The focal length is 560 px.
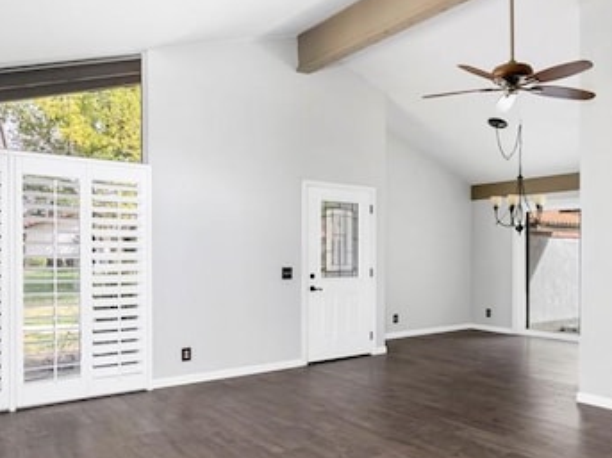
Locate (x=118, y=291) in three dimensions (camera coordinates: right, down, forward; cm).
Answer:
(-159, 57, 521)

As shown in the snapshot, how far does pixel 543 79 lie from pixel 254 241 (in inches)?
138

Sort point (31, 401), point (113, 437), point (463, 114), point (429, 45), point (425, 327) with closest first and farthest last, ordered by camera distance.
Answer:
point (113, 437), point (31, 401), point (429, 45), point (463, 114), point (425, 327)

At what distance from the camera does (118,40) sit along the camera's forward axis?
16.6 feet

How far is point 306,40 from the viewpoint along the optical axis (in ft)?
20.5

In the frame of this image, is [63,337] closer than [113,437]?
No

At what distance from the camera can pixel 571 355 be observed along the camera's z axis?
21.0 ft

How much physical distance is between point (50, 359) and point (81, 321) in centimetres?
37

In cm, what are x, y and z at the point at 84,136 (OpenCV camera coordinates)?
(-185, -77, 537)

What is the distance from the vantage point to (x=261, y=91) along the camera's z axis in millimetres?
6215

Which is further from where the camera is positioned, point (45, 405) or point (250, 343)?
point (250, 343)

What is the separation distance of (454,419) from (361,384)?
1.42 metres

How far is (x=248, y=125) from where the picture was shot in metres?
6.11

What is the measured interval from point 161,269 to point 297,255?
1.48 m

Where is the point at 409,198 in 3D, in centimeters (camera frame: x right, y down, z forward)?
(163, -47, 858)

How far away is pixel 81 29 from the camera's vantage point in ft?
15.1

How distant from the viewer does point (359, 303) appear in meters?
6.83

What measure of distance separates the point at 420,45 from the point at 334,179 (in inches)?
69.5

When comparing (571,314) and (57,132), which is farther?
(571,314)

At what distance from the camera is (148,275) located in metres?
5.39

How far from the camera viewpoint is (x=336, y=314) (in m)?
6.62

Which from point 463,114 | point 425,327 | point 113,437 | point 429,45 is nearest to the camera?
point 113,437

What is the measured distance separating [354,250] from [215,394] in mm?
2552
